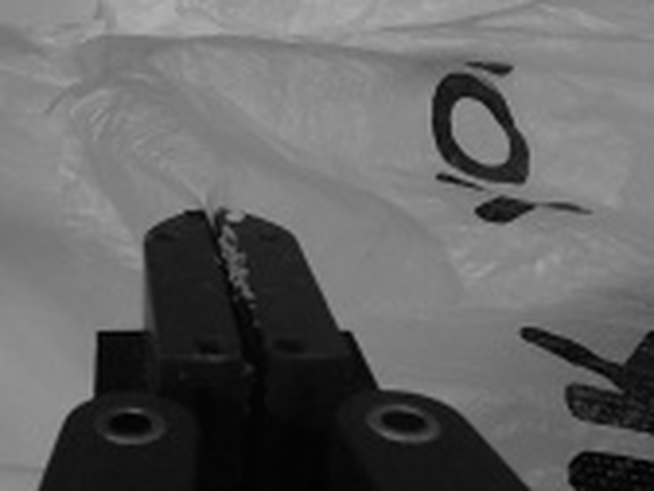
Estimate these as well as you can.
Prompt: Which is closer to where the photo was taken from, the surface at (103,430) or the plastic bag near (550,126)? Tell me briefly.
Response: the surface at (103,430)

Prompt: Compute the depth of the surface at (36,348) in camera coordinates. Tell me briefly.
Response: 27.6 cm.

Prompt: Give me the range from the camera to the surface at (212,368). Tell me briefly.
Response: Roughly 7.5 cm from the viewpoint.

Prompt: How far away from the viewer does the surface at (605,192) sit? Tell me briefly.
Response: Looks like 28.2 cm.

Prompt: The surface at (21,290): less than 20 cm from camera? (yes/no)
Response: No

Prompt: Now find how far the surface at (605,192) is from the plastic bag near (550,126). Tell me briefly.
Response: Somewhere around 2.9 cm.

